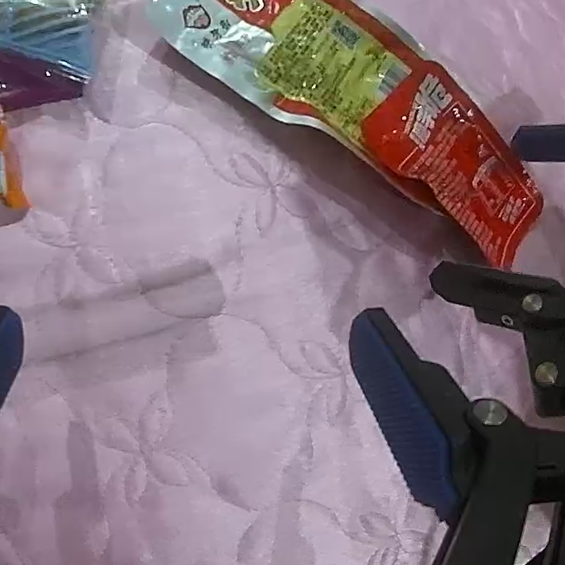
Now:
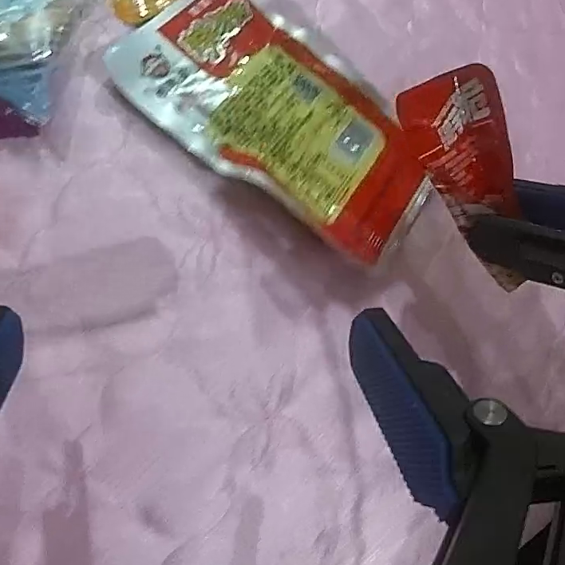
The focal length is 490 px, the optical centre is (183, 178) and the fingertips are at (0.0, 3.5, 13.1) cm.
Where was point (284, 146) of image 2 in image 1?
[333, 93]
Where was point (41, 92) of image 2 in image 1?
[82, 49]
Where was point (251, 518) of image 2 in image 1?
[329, 482]
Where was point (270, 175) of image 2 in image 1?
[326, 122]
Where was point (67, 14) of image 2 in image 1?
out of view
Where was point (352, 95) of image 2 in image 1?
[389, 40]
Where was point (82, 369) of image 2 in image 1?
[143, 333]
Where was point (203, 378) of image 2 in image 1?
[274, 332]
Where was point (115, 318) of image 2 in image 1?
[175, 277]
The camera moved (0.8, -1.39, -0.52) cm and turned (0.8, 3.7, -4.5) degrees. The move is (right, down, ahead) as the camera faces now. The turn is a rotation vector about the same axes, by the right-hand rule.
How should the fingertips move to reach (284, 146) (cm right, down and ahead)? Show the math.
In image 1: (333, 93)
Lens distortion: too large to triangulate
Estimated depth ≈ 18.7 cm
Right of the camera = (x - centre x) · depth / focal length = (284 - 183) · 18.7 / 490 = 3.9 cm
Down from the camera = (y - centre y) · depth / focal length = (146 - 178) · 18.7 / 490 = -1.2 cm
From the fingertips = (right, down, depth) - fingertips = (3.9, -1.2, 18.7) - (0.0, 3.5, 13.1) = (3.9, -4.7, 5.6) cm
Is that point where the fingertips would close? no
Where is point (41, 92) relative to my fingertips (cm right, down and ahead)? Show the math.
In image 1: (82, 49)
Lens distortion: small
Without the rotation = (82, 49) rotated by (-0.8, -3.7, 4.5) degrees = (59, 46)
Shift in y = 46 - 92 = -46 px
Pixels from centre = 46 - 178 = -132 px
Depth = (focal length · move down - pixels from centre · move ahead) / shift = (490 · (-1.39) - (-132) · (-0.52)) / (-46) = (-681.1 - 68.64) / (-46) = -749.74 / (-46) = 16.3 cm
Right of the camera ≈ -4.9 cm
Down from the camera ≈ -3.0 cm
From the fingertips = (right, down, depth) - fingertips = (-4.9, -3.0, 16.3) - (0.0, 3.5, 13.1) = (-4.9, -6.5, 3.2) cm
Is that point where the fingertips would close? no
